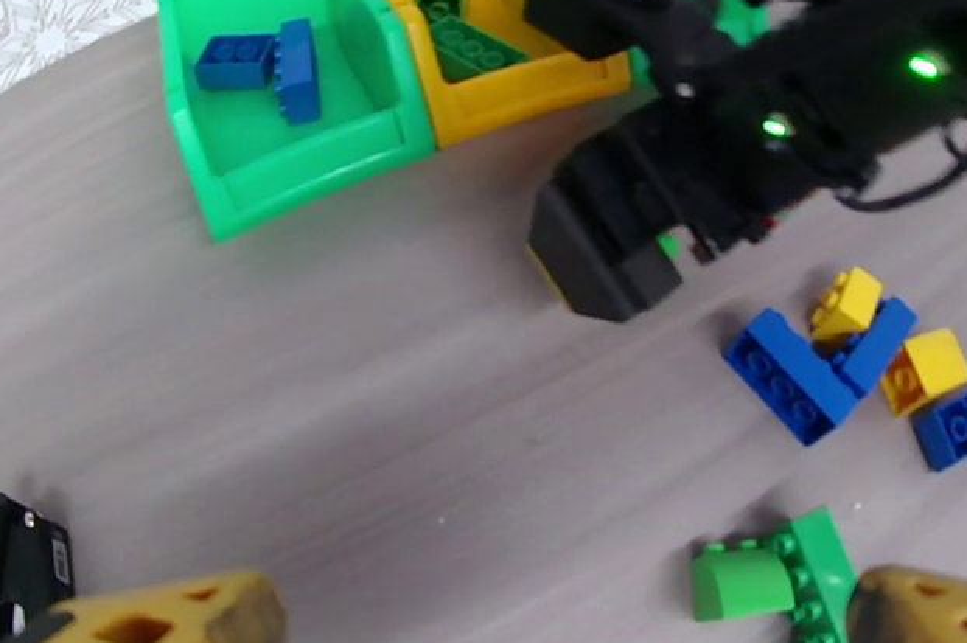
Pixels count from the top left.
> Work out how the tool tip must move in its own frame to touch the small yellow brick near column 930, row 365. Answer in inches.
7.6 to the right, 3.1 down, 7.2 forward
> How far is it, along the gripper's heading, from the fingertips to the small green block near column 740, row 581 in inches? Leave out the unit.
3.8
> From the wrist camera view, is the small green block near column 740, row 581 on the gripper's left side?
No.
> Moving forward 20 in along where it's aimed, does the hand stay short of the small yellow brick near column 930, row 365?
No.
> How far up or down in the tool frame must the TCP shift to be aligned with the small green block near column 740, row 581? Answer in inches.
4.7 down
